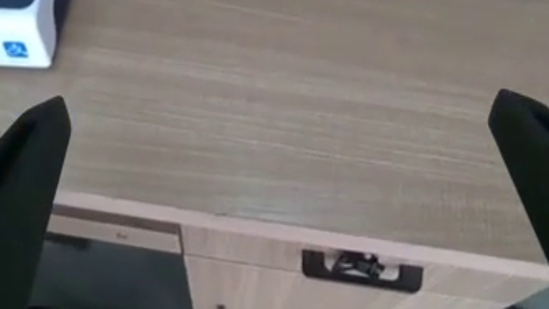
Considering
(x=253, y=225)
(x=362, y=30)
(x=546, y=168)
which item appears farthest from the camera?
(x=362, y=30)

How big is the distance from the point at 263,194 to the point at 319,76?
126 mm

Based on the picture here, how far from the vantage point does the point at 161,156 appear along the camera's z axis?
420 mm

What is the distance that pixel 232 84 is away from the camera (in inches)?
18.11

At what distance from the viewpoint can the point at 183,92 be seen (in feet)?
1.48

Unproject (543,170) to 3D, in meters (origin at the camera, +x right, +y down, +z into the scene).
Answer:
(0.051, 0.003, 0.105)

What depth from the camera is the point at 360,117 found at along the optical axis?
0.46m

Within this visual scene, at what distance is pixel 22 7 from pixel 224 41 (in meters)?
0.17

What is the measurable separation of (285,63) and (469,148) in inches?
6.76

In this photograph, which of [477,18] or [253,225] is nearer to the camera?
[253,225]

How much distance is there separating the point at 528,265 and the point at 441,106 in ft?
0.48

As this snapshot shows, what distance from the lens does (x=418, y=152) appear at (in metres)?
0.45

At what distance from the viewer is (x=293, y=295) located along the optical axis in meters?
0.64

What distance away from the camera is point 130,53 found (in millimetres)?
463

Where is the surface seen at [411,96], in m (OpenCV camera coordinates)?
(0.119, -0.051, 0.477)

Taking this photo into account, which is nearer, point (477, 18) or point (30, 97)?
point (30, 97)

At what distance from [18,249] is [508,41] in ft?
1.70

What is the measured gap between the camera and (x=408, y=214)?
423 millimetres

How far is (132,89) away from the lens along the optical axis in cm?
44.5

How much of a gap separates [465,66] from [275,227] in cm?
23.8

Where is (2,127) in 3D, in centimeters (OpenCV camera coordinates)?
(-21.9, -2.2, 41.4)

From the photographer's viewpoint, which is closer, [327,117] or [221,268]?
[327,117]

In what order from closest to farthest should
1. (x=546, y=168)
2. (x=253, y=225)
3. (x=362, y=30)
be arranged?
(x=546, y=168) < (x=253, y=225) < (x=362, y=30)
